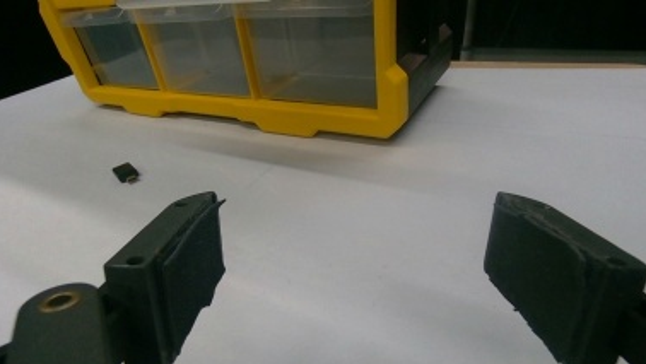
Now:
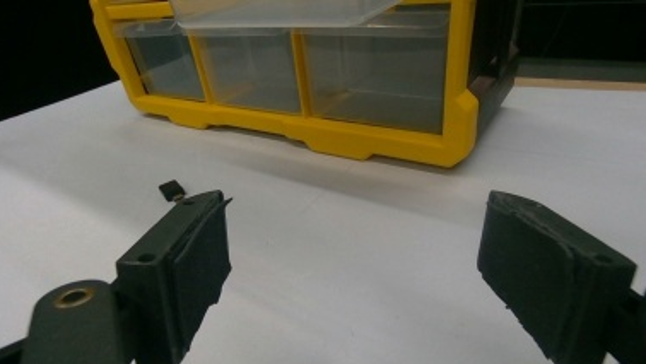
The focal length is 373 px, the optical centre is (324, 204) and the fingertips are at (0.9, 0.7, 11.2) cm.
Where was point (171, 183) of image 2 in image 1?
[124, 165]
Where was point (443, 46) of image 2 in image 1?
[371, 24]
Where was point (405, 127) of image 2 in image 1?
[346, 103]
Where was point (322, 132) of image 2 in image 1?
[271, 112]
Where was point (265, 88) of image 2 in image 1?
[218, 74]
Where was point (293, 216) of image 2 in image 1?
[242, 188]
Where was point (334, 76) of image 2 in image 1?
[282, 60]
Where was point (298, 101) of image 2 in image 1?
[246, 84]
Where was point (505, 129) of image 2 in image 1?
[441, 104]
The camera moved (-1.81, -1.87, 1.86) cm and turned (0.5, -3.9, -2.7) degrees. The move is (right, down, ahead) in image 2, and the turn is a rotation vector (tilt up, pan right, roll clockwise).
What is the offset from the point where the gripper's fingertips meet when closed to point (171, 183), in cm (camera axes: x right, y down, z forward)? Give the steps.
Same point in image 1: (124, 165)
Lens distortion: small
Corrected for the turn = (124, 165) rotated by (-0.5, 3.9, 2.7) degrees = (158, 161)
Shift in y = 161 - 183 = -22 px
Pixels from centre = 161 - 204 = -43 px
Depth = (focal length * move down - pixels from centre * move ahead) / shift = (373 * (-1.87) - (-43) * 1.86) / (-22) = (-697.51 - (-79.98)) / (-22) = -617.53 / (-22) = 28.1 cm
Right of the camera = (x - centre x) * depth / focal length = (171 - 324) * 28.1 / 373 = -11.5 cm
Down from the camera = (y - centre y) * depth / focal length = (183 - 204) * 28.1 / 373 = -1.6 cm
From the fingertips = (right, down, depth) - fingertips = (-11.5, -1.6, 28.1) - (0.9, 0.7, 11.2) = (-12.4, -2.3, 16.9) cm
If I closed now, would that point be between the fingertips? no
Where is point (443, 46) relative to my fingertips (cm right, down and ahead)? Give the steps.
Same point in image 1: (371, 24)
Lens distortion: small
Corrected for the turn = (371, 24) rotated by (-0.5, 3.9, 2.7) degrees = (405, 29)
Shift in x = 405 - 443 = -38 px
Pixels from centre = 405 - 324 = 81 px
Depth = (focal length * move right - pixels from centre * move ahead) / shift = (373 * (-1.81) - 81 * 1.86) / (-38) = (-675.13 - 150.66) / (-38) = -825.79 / (-38) = 21.7 cm
Right of the camera = (x - centre x) * depth / focal length = (443 - 324) * 21.7 / 373 = 6.9 cm
Down from the camera = (y - centre y) * depth / focal length = (46 - 204) * 21.7 / 373 = -9.2 cm
From the fingertips = (right, down, depth) - fingertips = (6.9, -9.2, 21.7) - (0.9, 0.7, 11.2) = (6.0, -9.9, 10.5) cm
If I closed now, would that point be between the fingertips? no
